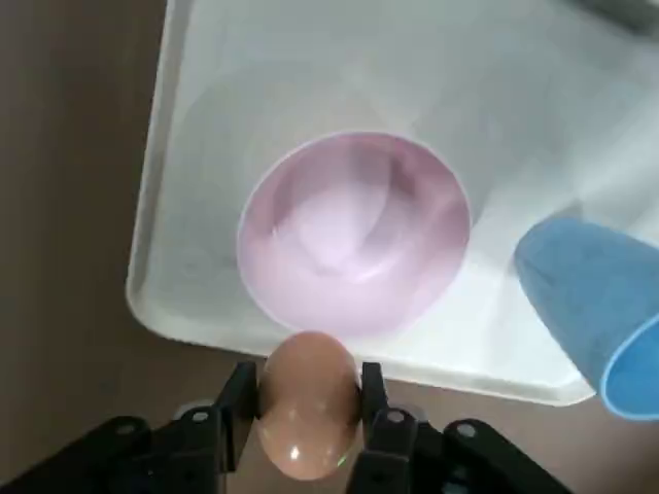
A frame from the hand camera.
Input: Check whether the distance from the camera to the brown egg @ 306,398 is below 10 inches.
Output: Yep
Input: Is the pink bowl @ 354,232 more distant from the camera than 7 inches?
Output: Yep
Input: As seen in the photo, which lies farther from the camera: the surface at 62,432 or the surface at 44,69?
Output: The surface at 62,432
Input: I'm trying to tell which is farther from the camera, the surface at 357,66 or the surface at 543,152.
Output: The surface at 543,152
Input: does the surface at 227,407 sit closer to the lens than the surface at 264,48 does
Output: Yep
